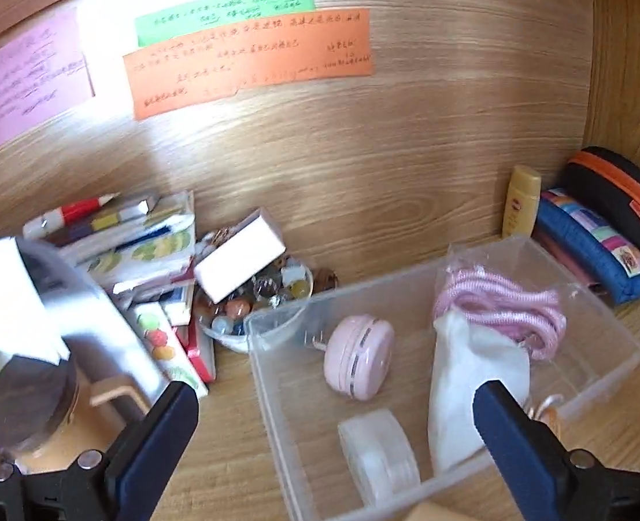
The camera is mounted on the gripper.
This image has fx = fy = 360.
Pixel 308,488 appears at a camera distance of 21.2 centimetres.
Pixel 191,67 sits 24.4 centimetres from the camera.
The camera's distance to pixel 61,161 comes out to 24.5 centimetres.
The scene depth at pixel 295,96 is 28.3 centimetres.
From the viewpoint of this photo, pixel 181,260 is 21.9 centimetres away.
Straight-line distance, pixel 181,260 to pixel 295,96: 16.8 centimetres.
Pixel 183,105 has a depth from the camera of 25.9 centimetres.
The camera's distance to pixel 198,92 comes out to 25.8 centimetres.
